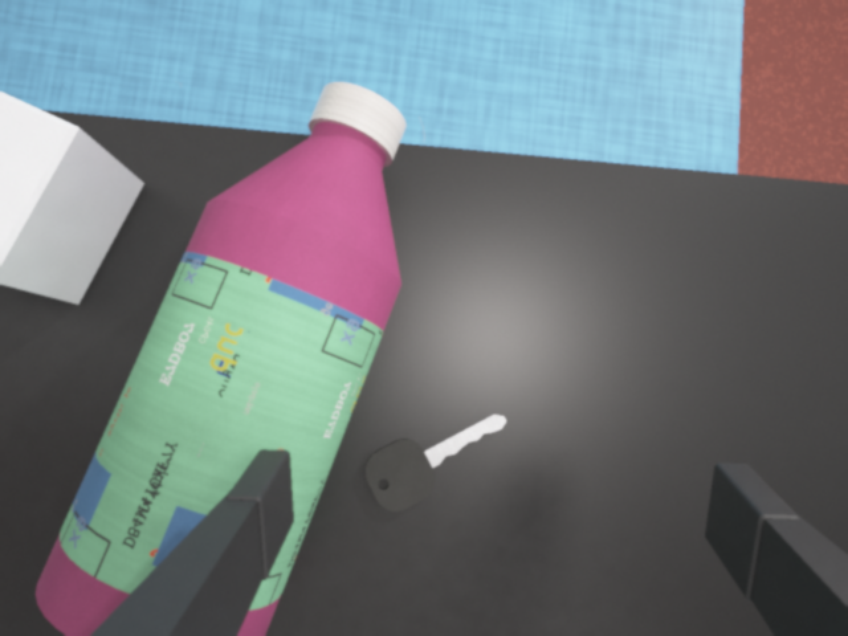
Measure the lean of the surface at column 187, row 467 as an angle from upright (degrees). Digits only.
88
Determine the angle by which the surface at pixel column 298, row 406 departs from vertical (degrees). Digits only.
53
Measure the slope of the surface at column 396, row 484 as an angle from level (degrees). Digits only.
0
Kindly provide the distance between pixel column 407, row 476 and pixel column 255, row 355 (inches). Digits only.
3.4
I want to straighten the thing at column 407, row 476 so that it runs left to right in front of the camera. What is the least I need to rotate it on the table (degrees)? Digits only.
27
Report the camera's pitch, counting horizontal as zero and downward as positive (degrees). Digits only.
82
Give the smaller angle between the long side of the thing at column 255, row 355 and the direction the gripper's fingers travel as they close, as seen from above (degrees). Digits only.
71
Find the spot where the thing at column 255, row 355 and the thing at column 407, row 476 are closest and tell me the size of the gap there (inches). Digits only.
0.8
